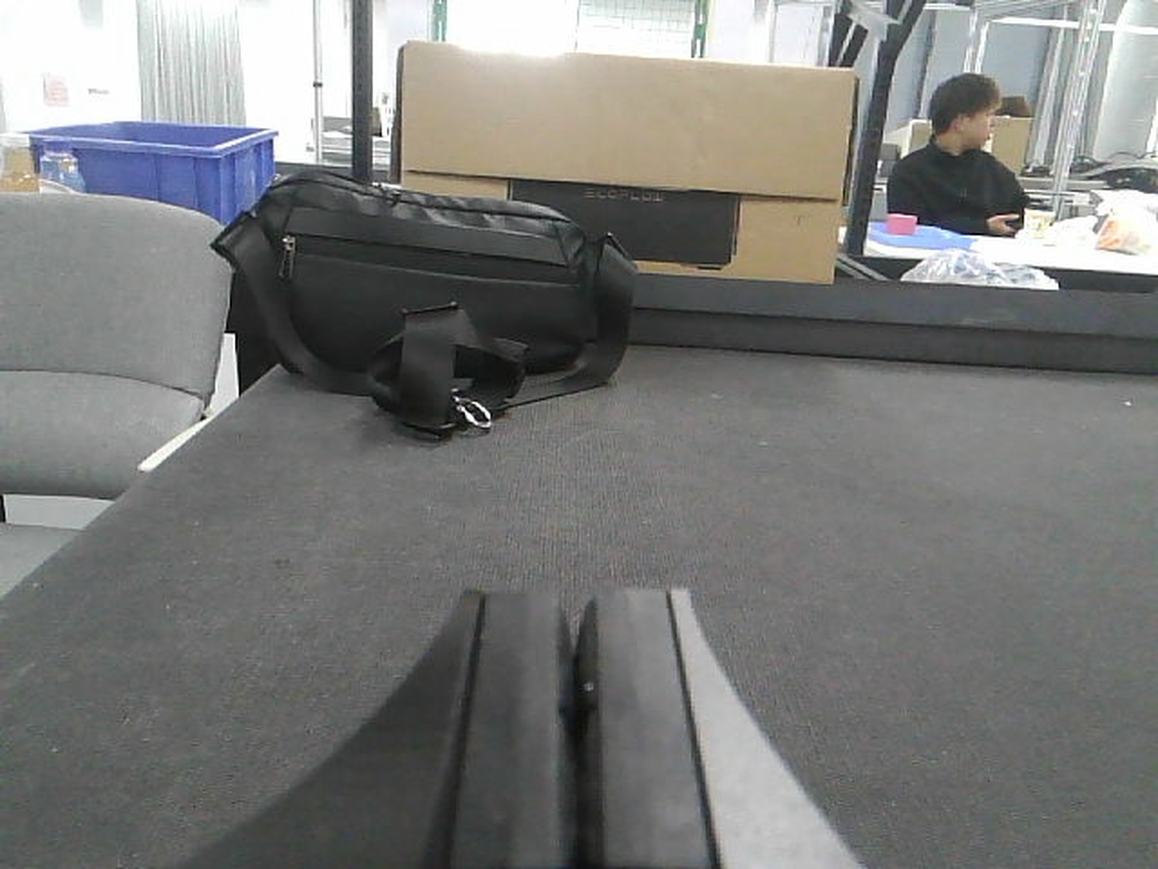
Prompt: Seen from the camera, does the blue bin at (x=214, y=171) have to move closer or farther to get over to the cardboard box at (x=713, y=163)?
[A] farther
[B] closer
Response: [B] closer

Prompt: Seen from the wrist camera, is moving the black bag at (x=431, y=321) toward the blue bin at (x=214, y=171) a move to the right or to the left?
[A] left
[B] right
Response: [A] left

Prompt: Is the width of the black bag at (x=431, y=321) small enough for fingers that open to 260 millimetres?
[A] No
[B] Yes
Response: [A] No

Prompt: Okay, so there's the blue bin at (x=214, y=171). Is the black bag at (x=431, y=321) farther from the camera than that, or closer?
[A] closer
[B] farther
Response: [A] closer

